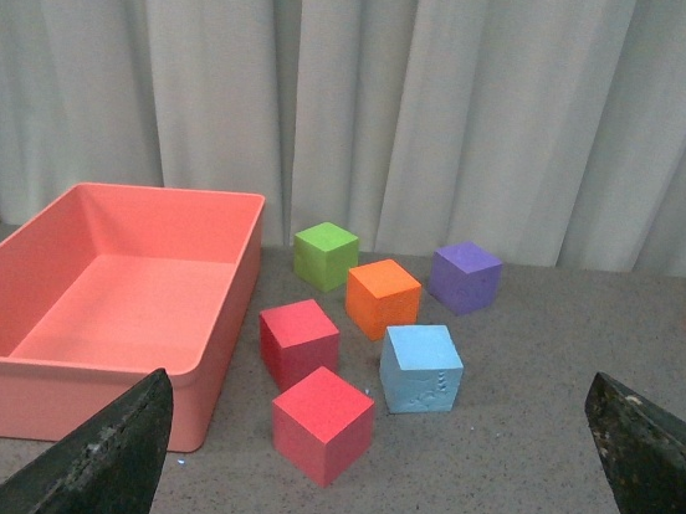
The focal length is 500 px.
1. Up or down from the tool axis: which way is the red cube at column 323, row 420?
Down
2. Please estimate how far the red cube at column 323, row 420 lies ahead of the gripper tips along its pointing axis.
Around 20 centimetres
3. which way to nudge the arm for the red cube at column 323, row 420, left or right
Left
